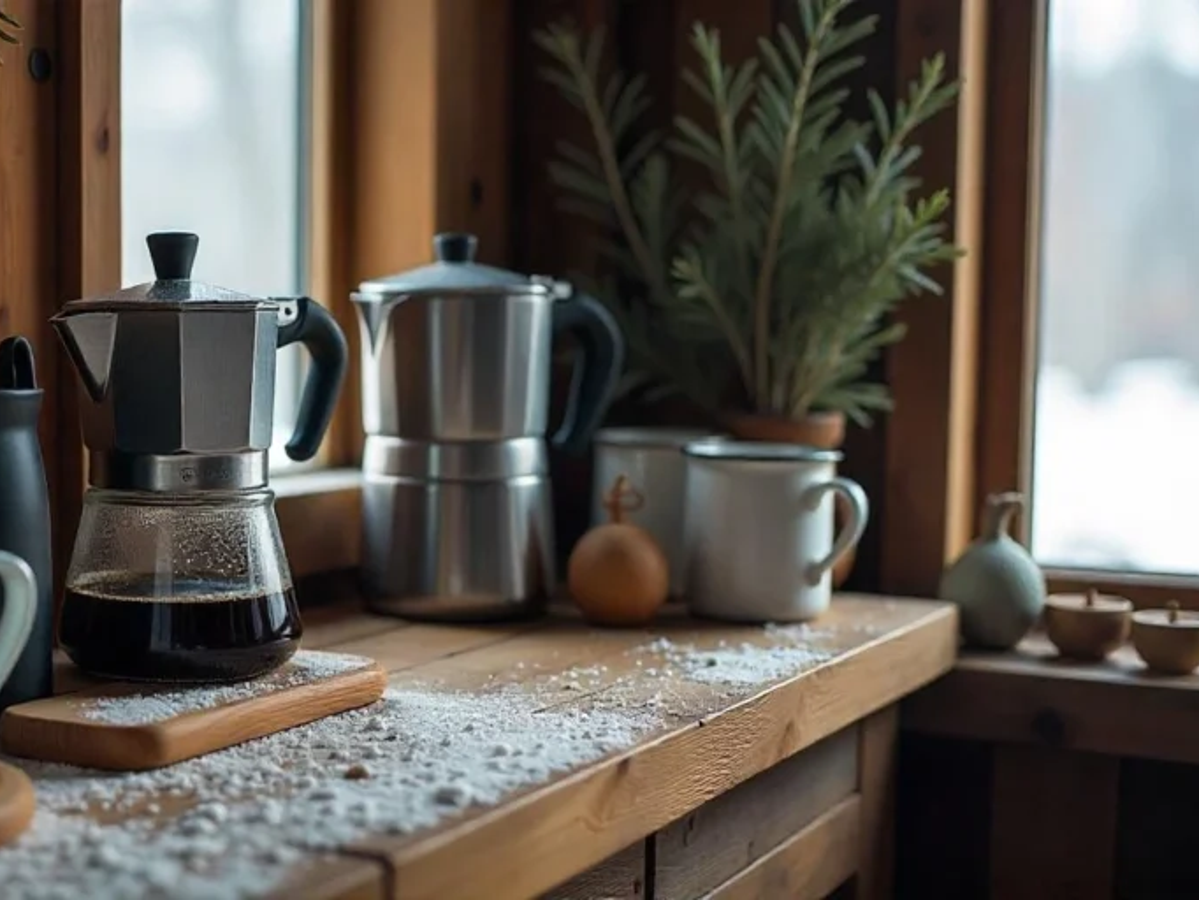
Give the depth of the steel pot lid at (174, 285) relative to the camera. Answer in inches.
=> 43.2 in
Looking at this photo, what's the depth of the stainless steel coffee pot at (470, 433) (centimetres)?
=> 130.4 cm
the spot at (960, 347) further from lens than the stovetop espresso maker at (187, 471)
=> Yes
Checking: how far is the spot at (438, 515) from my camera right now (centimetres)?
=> 130.7 cm
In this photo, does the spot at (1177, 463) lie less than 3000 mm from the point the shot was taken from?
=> Yes
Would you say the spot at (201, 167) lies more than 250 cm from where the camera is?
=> No
